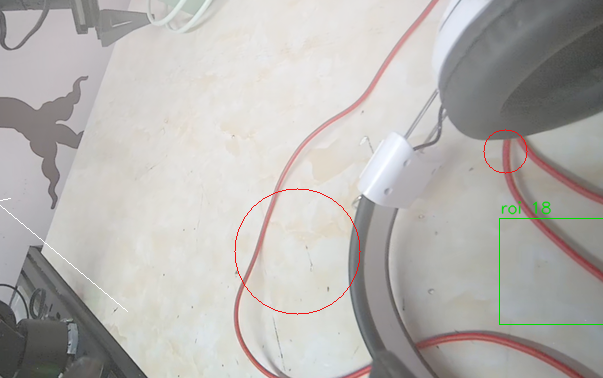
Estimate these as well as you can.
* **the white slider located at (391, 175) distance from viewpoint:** 19.9 centimetres
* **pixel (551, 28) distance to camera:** 14.0 centimetres
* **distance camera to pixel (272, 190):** 32.2 centimetres
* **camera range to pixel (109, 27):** 45.9 centimetres
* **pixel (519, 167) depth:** 22.2 centimetres
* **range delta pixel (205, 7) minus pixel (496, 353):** 22.8 centimetres
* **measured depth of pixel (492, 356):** 20.9 centimetres
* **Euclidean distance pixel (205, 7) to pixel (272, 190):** 25.3 centimetres
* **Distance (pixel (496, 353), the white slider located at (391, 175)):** 9.2 centimetres
